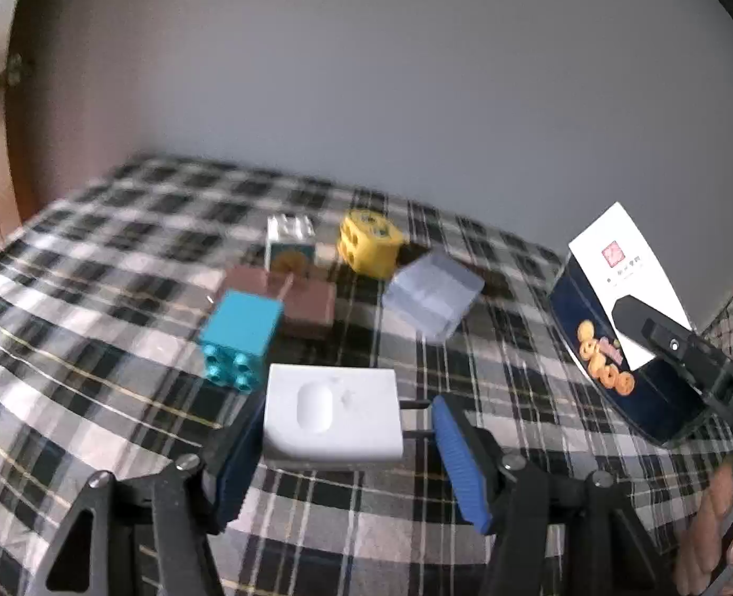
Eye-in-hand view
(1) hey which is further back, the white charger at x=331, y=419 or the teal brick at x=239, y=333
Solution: The teal brick.
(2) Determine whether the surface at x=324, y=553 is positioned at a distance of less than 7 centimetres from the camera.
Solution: No.
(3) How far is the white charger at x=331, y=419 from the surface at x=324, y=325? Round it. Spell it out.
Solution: Nine centimetres.
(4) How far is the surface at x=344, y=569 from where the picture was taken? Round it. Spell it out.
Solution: Ten centimetres.
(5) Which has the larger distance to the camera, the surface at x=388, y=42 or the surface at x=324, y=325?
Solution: The surface at x=388, y=42.
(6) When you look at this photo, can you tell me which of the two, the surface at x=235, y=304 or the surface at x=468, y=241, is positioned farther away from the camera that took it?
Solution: The surface at x=468, y=241.
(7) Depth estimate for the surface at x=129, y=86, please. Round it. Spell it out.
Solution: Thirty-one centimetres.
